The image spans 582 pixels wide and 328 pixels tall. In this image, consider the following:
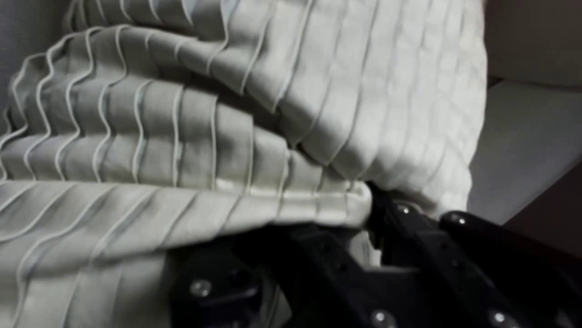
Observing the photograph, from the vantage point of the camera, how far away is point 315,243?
0.099 meters

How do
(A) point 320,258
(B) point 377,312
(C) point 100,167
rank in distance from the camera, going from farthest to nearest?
(C) point 100,167
(A) point 320,258
(B) point 377,312

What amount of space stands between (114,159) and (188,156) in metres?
0.025

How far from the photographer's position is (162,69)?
0.116 metres

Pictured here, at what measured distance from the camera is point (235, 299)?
0.283 ft

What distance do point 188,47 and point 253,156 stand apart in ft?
0.136

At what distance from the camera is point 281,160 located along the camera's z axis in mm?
110

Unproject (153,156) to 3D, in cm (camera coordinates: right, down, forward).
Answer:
(-4.7, -0.2, 11.2)

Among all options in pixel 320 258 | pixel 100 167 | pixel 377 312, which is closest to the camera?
pixel 377 312

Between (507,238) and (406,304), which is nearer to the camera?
(406,304)

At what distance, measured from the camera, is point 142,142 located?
113 mm

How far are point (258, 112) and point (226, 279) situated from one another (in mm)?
54

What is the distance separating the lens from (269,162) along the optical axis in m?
0.111

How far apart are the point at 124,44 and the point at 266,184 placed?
6.8 cm

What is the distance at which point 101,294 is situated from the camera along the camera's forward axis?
0.101 meters

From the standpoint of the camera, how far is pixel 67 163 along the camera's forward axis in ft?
0.374

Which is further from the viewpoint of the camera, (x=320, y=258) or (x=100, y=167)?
(x=100, y=167)

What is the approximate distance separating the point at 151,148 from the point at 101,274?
42 mm

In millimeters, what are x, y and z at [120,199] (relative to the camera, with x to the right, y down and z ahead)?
(-54, 11, 105)

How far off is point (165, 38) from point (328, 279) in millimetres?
91

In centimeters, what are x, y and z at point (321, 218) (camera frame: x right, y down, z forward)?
(1.0, 1.9, 11.5)

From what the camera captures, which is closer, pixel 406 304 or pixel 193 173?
pixel 406 304

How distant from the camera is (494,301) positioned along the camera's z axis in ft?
0.241
